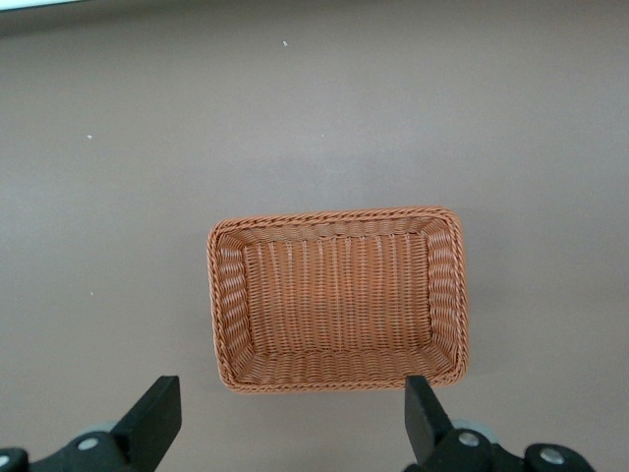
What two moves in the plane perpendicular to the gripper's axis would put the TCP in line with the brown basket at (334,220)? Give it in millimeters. 33 millimeters to the right, 57 millimeters up.
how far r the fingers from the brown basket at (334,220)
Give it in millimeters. 364 millimeters.
